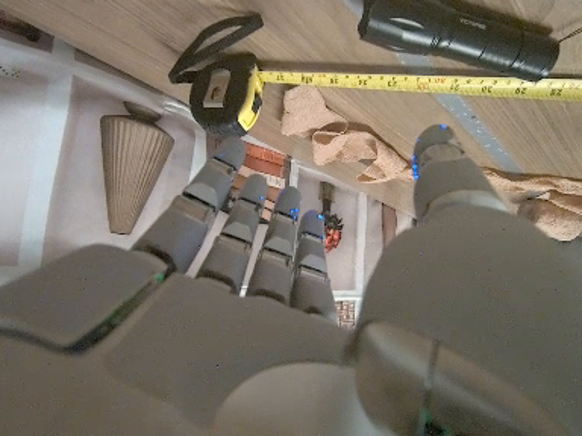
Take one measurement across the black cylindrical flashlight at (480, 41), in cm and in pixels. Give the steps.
Physical size ≈ 12.8 cm
Edge pixels: (364, 8), (553, 62)
Size in the image = √((553 − 364)² + (62 − 8)²) = 197 px
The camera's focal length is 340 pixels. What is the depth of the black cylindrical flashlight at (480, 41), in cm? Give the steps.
Distance from the camera = focal length × physical size ÷ size in the image = 340 × 12.8 ÷ 197 = 22.1 cm
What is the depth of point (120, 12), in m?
0.28
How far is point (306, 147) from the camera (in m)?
0.49
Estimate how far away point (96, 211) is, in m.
0.37
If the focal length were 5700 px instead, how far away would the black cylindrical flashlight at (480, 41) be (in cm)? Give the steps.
Distance from the camera = focal length × physical size ÷ size in the image = 5700 × 12.8 ÷ 197 = 370.4 cm
